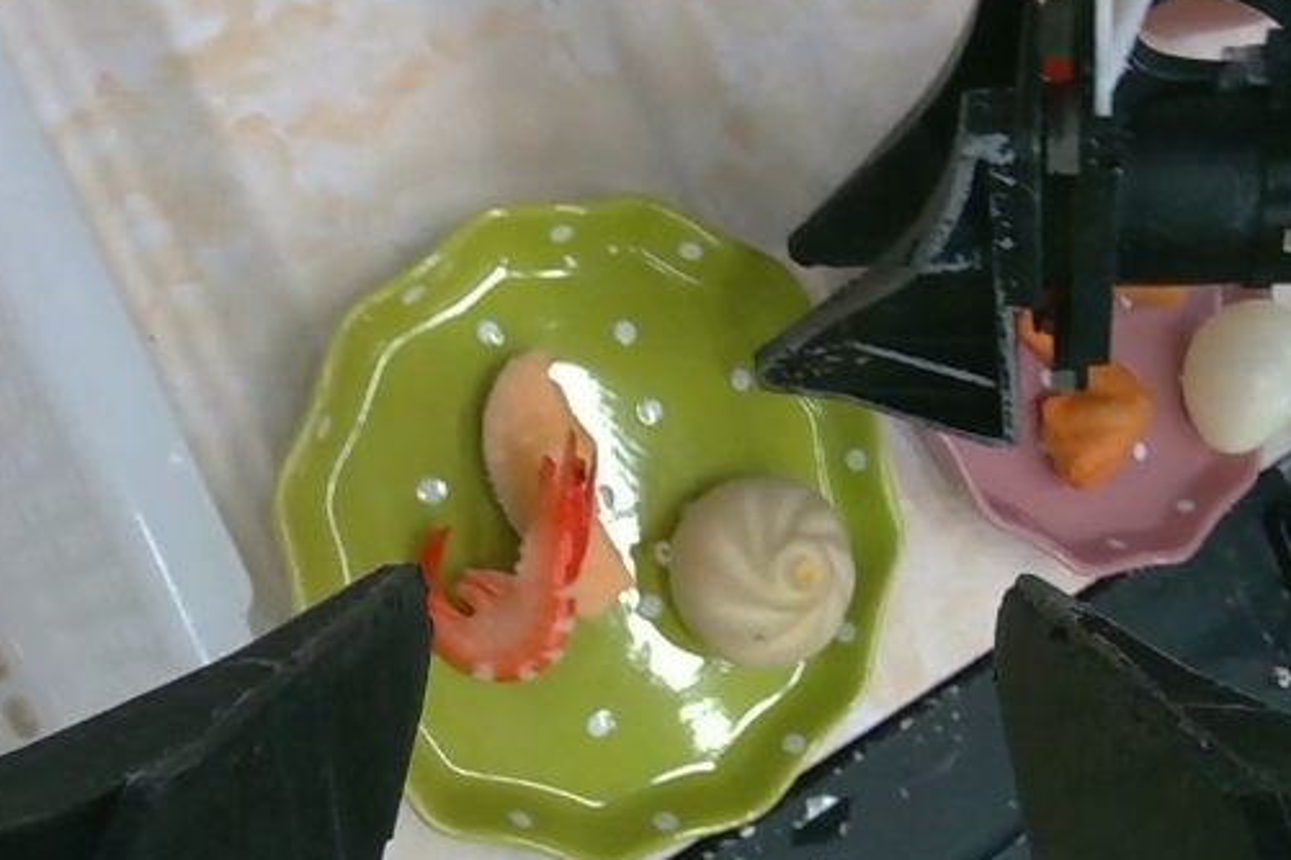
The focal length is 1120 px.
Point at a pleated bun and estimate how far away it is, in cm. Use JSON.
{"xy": [764, 572], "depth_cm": 32.4}
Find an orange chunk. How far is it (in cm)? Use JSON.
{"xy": [1093, 420], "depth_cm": 40.7}
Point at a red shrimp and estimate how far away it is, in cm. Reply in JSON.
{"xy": [514, 588], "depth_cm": 30.7}
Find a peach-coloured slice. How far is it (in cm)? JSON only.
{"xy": [524, 420], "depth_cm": 31.5}
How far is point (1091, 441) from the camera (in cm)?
40.6
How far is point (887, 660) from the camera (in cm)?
39.3
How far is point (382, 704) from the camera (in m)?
0.129
